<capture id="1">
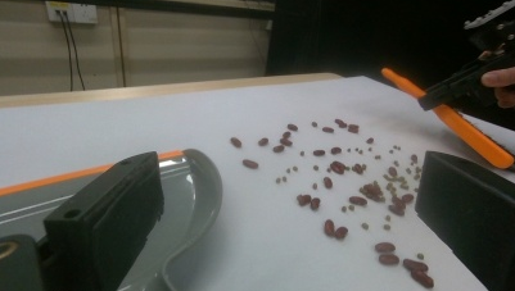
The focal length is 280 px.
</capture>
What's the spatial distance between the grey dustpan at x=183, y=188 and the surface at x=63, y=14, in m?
Straight line: 1.268 m.
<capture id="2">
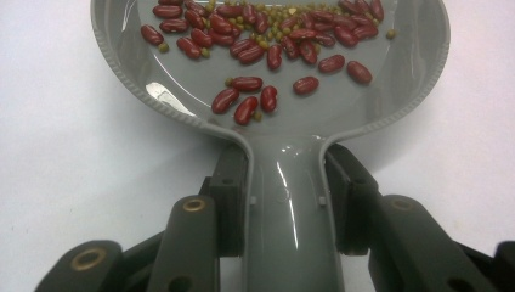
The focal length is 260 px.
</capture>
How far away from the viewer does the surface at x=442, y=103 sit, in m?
I'd estimate 0.156 m.
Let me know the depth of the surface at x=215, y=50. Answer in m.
Roughly 0.157 m from the viewpoint.
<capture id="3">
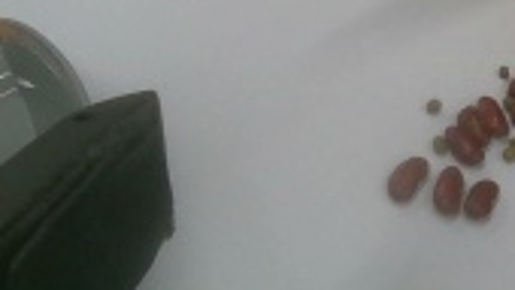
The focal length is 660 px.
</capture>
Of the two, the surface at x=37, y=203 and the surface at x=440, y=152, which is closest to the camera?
The surface at x=37, y=203 is nearer the lens.
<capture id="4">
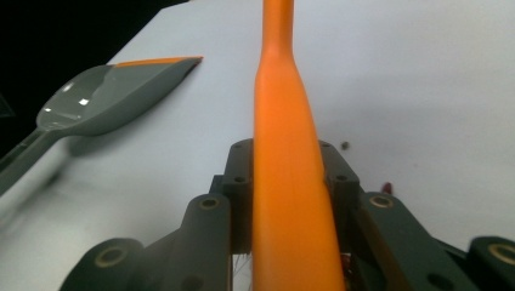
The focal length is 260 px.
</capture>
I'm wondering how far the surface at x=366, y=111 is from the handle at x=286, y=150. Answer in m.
roughly 0.102 m
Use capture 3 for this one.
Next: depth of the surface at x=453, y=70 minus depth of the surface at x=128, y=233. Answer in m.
0.142 m behind.
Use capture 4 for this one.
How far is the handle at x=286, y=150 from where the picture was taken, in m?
Estimated at 0.083 m.
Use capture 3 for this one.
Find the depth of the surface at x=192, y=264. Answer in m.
I'd say 0.181 m.
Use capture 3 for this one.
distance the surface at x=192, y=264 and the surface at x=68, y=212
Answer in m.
roughly 0.111 m
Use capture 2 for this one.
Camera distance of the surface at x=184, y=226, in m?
I'd estimate 0.061 m.
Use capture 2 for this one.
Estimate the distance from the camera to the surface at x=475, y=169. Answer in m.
Looks like 0.138 m.
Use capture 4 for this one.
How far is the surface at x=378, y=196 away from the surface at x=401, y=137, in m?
0.086 m or so.
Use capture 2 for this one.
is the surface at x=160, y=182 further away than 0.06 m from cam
yes
